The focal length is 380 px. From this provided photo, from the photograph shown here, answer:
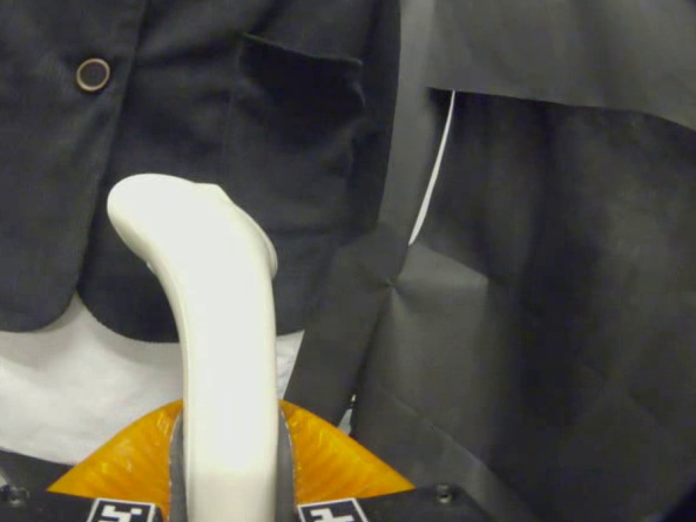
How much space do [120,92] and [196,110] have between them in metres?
0.05

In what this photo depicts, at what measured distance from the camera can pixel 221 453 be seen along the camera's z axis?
0.295 feet

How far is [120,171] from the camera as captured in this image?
194mm

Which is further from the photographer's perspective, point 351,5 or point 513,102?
point 513,102

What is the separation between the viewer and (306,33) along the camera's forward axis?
0.734 ft

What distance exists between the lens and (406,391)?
91.0 centimetres

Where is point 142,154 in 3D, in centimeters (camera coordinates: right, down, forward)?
(-12.3, -7.7, 20.0)

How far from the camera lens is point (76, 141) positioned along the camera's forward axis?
167mm

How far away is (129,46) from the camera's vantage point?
0.16 metres

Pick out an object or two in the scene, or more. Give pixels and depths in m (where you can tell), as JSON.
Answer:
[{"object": "white garment steamer", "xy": [209, 341]}, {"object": "white undershirt", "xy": [15, 388], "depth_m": 0.177}, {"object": "black jacket", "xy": [133, 95], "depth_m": 0.182}, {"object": "patch pocket", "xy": [297, 101], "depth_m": 0.243}]

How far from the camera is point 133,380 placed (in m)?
0.22

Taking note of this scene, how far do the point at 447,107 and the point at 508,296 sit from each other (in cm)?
50.6

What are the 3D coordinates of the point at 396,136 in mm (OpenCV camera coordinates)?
(123, -315, 811)

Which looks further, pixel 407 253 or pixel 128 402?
pixel 407 253

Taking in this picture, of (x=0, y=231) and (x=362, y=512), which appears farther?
(x=0, y=231)

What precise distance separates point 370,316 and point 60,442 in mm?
801

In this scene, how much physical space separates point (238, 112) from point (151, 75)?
64mm

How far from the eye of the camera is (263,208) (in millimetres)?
250
